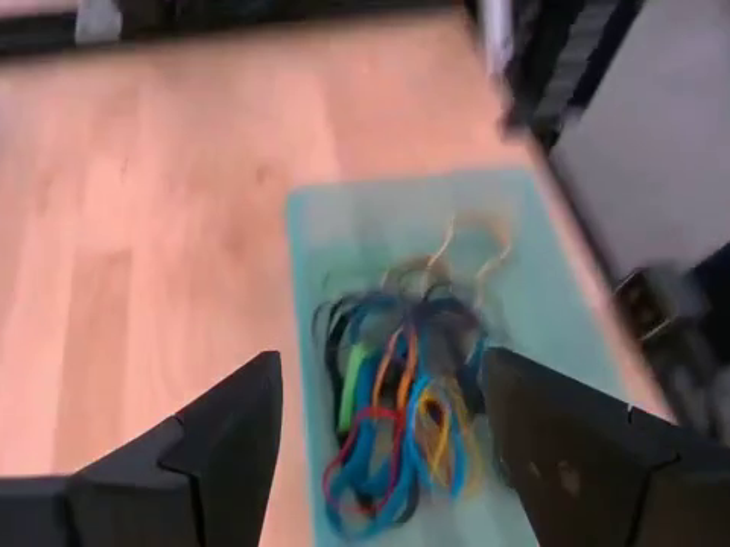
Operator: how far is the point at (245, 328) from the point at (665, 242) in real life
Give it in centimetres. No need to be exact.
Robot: 134
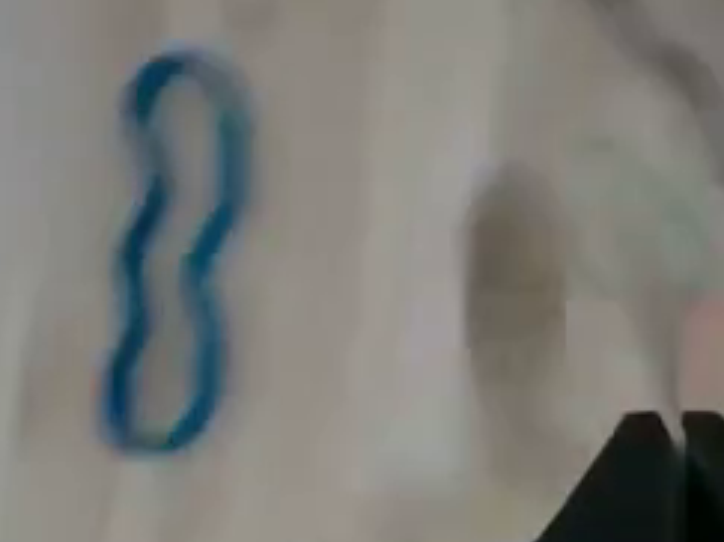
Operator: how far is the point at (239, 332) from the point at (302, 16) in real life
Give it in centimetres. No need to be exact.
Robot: 13
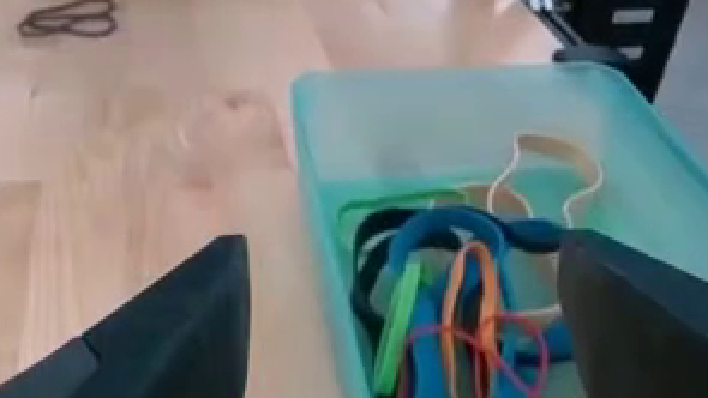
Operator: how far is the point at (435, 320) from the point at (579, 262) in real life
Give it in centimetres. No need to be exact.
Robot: 22
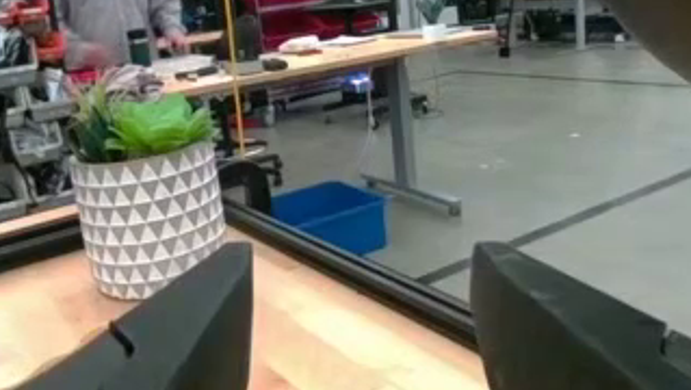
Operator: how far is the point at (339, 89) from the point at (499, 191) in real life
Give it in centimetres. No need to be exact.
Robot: 170
